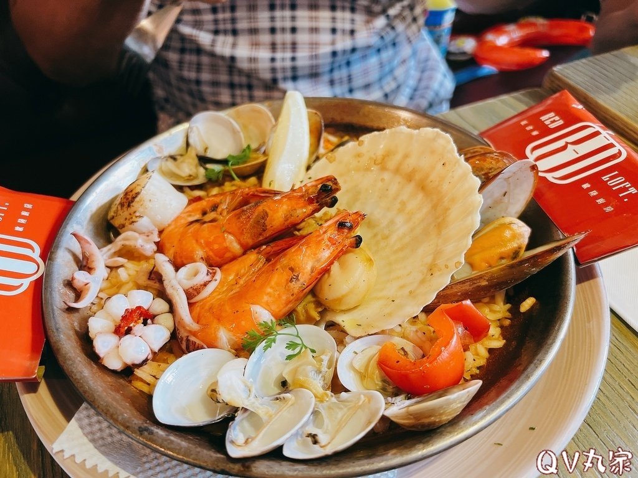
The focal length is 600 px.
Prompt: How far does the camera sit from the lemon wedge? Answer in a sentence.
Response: From the viewpoint of this photo, the lemon wedge is 341 mm away.

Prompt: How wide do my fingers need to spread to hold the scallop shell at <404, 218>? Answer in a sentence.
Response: The real width of the scallop shell at <404, 218> is roughly 96 mm.

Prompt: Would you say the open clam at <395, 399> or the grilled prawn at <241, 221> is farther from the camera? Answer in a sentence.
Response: Looking at the open clam at <395, 399> and the grilled prawn at <241, 221>, the one further back is the grilled prawn.

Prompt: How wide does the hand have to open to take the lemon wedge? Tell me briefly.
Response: The lemon wedge measures 22 mm across.

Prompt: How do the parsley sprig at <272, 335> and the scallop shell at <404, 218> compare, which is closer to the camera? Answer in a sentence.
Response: Of the parsley sprig at <272, 335> and the scallop shell at <404, 218>, the shallower in depth is the parsley sprig.

